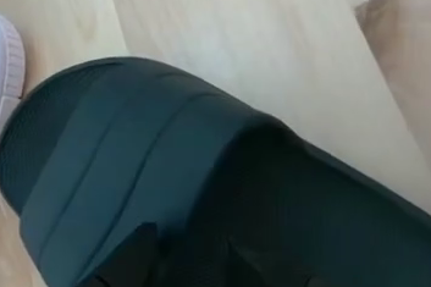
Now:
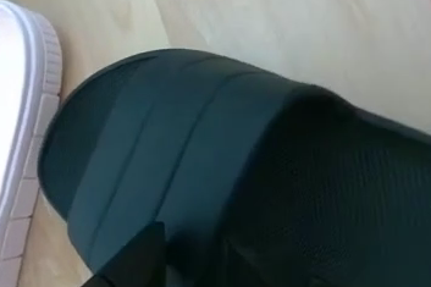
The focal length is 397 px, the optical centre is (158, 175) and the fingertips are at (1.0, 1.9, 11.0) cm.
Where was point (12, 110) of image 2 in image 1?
out of view
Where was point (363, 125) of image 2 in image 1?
[309, 157]
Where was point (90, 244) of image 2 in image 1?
[43, 246]
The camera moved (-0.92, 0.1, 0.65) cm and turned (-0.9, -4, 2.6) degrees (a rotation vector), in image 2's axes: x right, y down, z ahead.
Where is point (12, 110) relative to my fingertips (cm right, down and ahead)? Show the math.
Match in image 1: out of view, so can't triangulate
Depth by eye ~ 21.3 cm
Right of the camera = (x - centre x) * depth / focal length = (12 - 158) * 21.3 / 397 = -7.8 cm
Down from the camera = (y - centre y) * depth / focal length = (110 - 175) * 21.3 / 397 = -3.5 cm
Offset = (right, down, depth) - fingertips = (-7.8, -3.5, 21.3) - (1.0, 1.9, 11.0) = (-8.8, -5.4, 10.3) cm
Between the fingers? no
